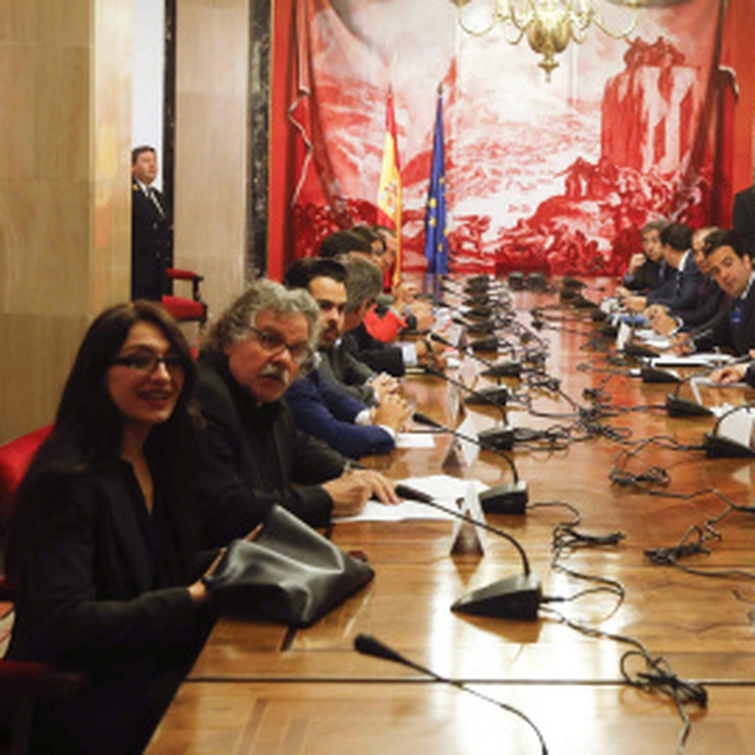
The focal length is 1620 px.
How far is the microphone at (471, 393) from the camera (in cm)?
496.1
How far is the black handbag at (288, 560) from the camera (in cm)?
262.7
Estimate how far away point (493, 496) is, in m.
3.40
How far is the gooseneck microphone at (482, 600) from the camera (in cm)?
262.9
